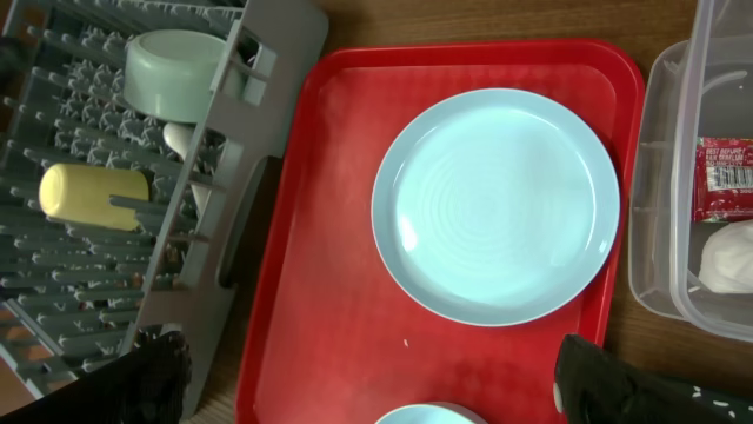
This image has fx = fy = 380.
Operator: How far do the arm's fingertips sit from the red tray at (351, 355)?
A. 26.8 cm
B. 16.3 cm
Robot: A
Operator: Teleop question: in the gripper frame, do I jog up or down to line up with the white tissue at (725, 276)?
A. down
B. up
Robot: A
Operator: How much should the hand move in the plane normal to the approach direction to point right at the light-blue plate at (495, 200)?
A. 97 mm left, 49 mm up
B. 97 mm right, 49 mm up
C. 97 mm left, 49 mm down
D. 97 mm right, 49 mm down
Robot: D
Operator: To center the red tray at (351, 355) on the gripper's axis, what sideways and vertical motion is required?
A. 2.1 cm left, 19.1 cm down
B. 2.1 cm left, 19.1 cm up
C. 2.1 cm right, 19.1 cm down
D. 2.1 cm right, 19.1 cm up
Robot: A
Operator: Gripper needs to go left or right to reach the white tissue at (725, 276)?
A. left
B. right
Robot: B
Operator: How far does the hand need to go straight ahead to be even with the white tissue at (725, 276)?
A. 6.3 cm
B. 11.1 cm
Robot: B
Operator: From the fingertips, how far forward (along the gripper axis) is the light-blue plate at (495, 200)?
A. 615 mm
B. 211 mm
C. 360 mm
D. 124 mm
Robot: B
